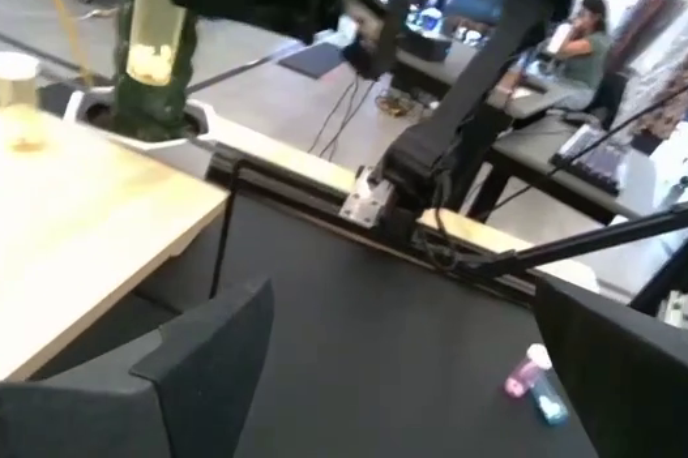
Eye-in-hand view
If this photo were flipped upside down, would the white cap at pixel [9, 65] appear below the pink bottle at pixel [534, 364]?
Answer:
yes
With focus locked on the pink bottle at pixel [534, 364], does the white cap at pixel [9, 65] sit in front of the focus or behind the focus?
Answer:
in front of the focus
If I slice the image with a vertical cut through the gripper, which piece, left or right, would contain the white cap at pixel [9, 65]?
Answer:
left
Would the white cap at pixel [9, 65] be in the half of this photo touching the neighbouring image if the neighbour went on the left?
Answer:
yes
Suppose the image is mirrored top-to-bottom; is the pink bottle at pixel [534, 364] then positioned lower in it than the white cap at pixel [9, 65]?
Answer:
no
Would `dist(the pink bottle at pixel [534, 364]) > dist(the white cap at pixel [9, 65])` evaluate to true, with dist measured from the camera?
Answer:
yes
